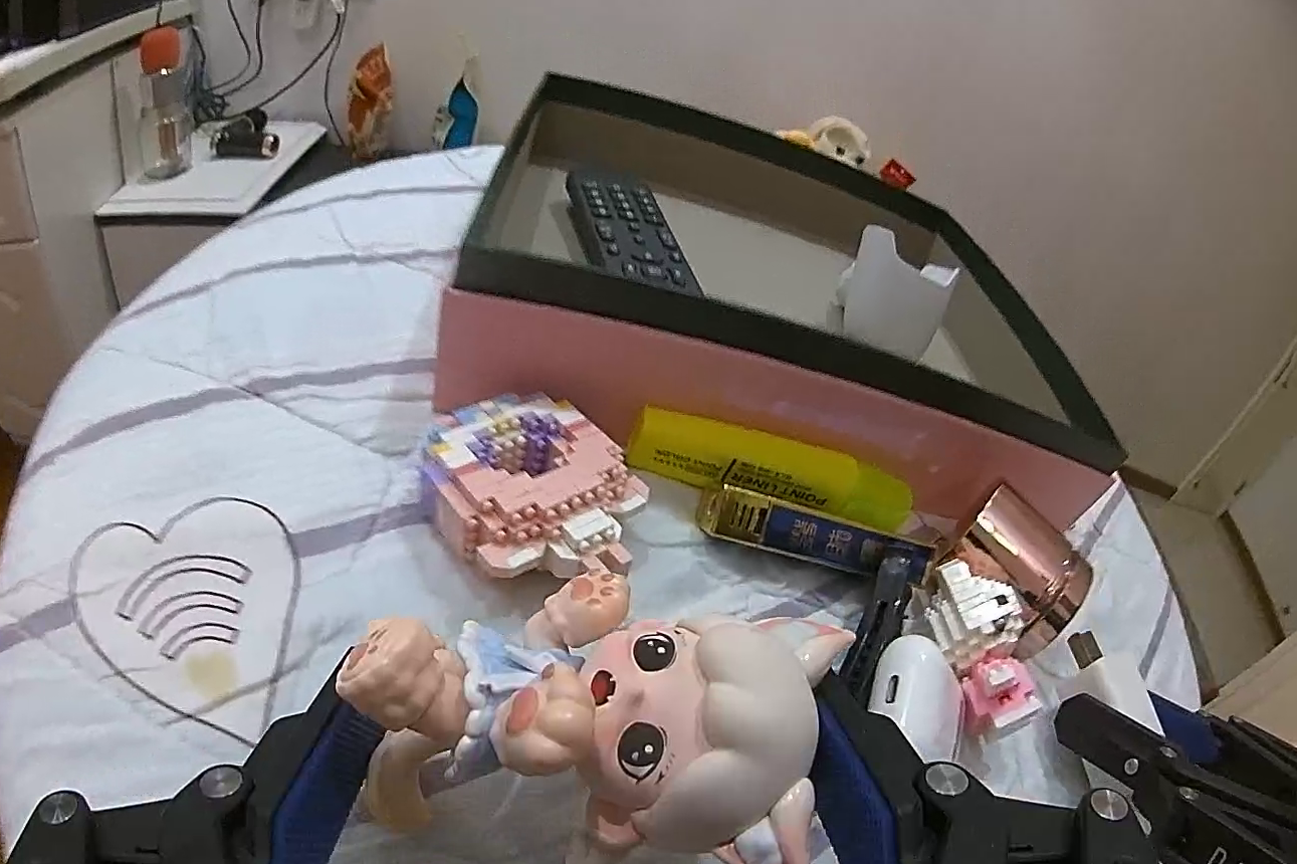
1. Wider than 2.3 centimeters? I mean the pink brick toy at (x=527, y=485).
Yes
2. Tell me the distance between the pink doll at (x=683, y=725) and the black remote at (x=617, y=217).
Approximately 24.3 centimeters
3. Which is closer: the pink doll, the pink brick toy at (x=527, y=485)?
The pink doll
